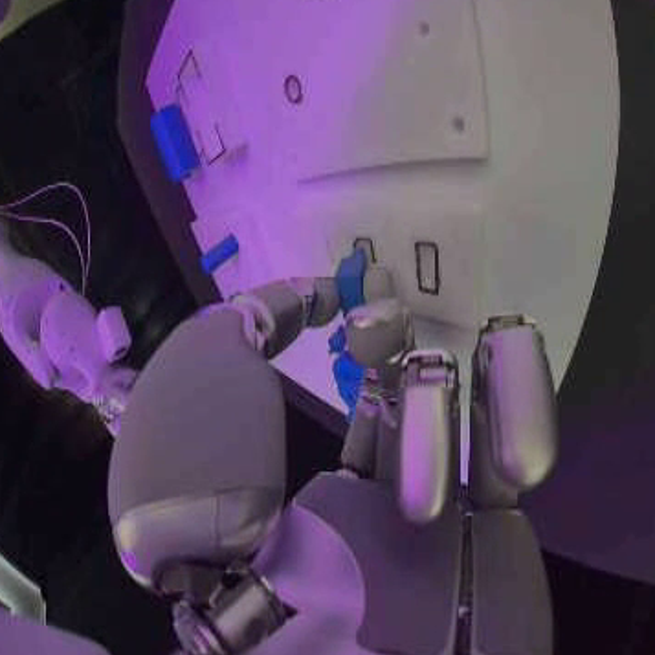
What's the difference between how far the spot at pixel (316, 103) is and how far the spot at pixel (393, 92) is from the camera? I need it in cm. Tell me briefly.

By about 2.4 centimetres.

Could you work out the distance between the spot at pixel (191, 133) and the spot at pixel (316, 103)? I need it in cm. Tell me briefly.

~17.1 centimetres

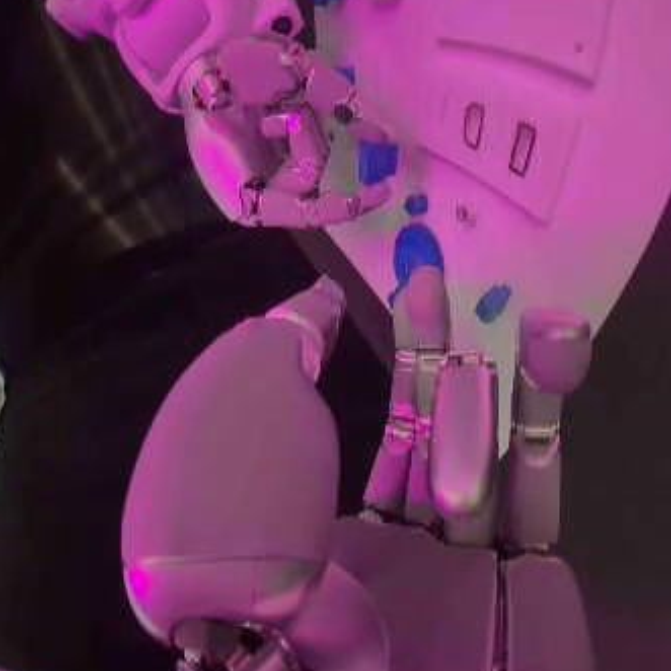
What's the difference between how far the spot at pixel (155, 398) is and how far the spot at pixel (481, 159) is from the camera? I need it in cm. Tell me briefly.

By about 58.7 centimetres.

Could you work out the distance between the spot at pixel (528, 201) and the spot at pixel (428, 232)? I need it in cm. Tell me briefly.

~9.9 centimetres

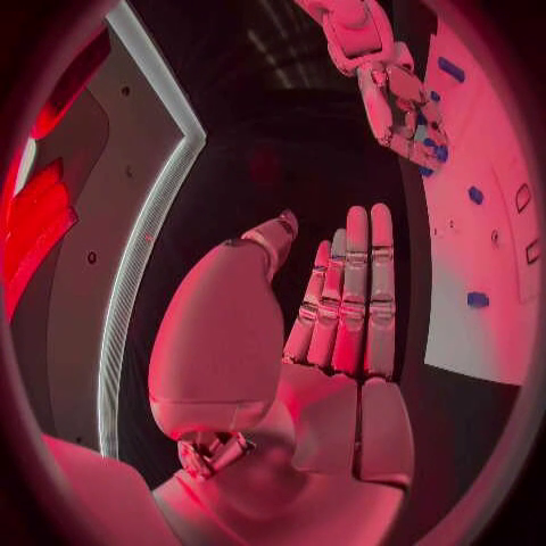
What's the difference between how far the spot at pixel (206, 122) is and how far the spot at pixel (237, 216) is from the camera? I need it in cm. Tell me briefly.

By about 37.7 centimetres.

Could you work out the distance between the spot at pixel (246, 199) and the spot at pixel (237, 216)? I need it in cm. Tell me briefly.

~10.1 centimetres

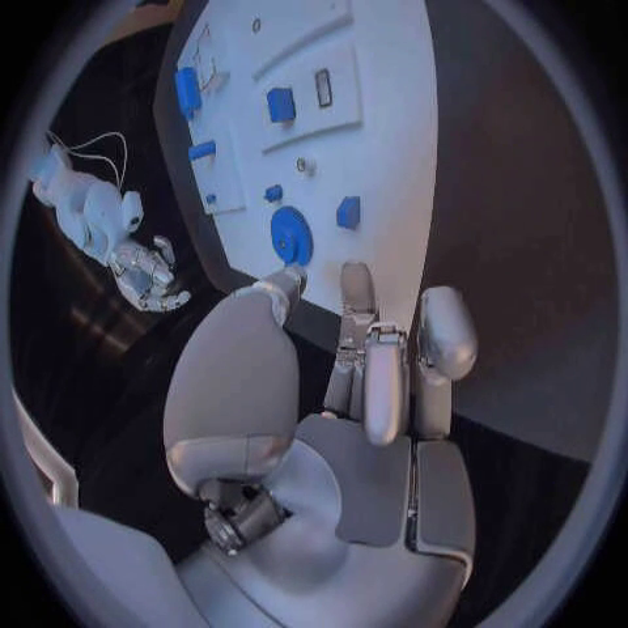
What's the difference between how far the spot at pixel (229, 156) is and how far the spot at pixel (414, 151) is from the camera? I need it in cm. Tell me briefly.

By about 9.7 centimetres.

Could you work out the distance between the spot at pixel (334, 141) and the spot at pixel (414, 151)? I need it in cm. Tell me briefly.

~6.3 centimetres

